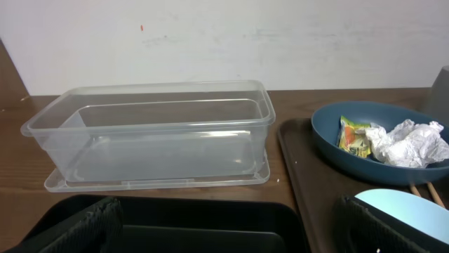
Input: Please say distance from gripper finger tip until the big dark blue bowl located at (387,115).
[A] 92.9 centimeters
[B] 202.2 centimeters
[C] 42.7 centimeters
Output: C
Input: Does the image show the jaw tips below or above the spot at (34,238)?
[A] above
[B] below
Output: A
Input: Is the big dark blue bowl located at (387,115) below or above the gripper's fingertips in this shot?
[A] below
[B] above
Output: B
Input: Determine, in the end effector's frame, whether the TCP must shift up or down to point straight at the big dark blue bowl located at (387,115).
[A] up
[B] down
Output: B
